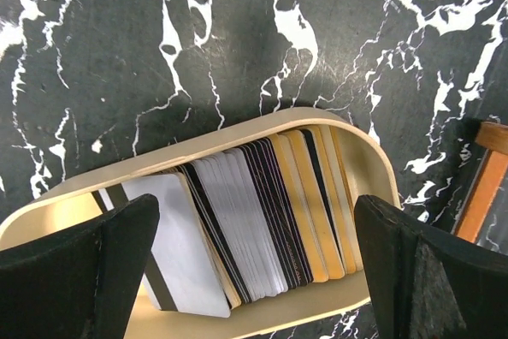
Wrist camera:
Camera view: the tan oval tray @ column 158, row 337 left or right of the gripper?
Left, I think.
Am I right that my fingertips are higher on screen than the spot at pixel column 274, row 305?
Yes.
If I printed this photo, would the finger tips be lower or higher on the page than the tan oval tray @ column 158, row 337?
The finger tips are higher in the photo.
